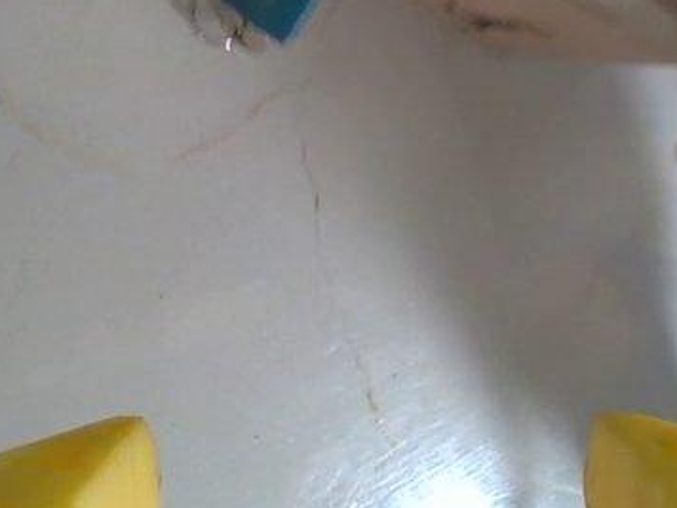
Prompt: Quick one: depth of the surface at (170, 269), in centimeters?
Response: 20.0

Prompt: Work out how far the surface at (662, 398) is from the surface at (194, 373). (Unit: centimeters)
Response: 25.0

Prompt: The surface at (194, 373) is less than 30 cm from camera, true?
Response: yep

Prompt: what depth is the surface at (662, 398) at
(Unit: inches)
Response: 14.3

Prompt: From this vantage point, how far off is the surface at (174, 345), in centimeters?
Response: 20.7

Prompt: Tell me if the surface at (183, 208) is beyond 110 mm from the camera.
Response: yep

